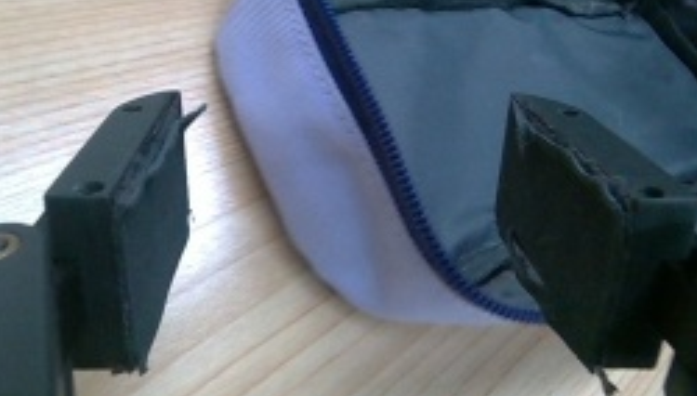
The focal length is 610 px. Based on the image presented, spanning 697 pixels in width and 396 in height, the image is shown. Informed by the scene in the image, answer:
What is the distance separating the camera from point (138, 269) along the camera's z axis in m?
0.081

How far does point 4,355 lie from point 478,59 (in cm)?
18.4

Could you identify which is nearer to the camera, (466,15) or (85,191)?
(85,191)

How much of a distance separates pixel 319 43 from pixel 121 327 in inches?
3.19

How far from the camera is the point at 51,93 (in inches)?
5.57

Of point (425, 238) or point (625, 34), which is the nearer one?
point (425, 238)

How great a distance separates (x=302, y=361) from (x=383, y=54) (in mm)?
96

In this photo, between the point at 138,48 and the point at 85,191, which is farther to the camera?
the point at 138,48

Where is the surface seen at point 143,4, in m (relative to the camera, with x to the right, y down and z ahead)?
(-0.058, -0.055, 0.164)

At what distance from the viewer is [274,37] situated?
14.5 centimetres

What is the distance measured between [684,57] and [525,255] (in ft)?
0.723

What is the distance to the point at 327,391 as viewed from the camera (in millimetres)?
145

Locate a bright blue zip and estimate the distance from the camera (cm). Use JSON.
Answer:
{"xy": [372, 140], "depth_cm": 12.8}

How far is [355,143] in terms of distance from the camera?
130 mm

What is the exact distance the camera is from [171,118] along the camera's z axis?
98 mm

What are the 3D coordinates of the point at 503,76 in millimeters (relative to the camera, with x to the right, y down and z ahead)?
(54, -43, 213)

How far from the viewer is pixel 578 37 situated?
246mm

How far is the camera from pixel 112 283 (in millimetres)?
76
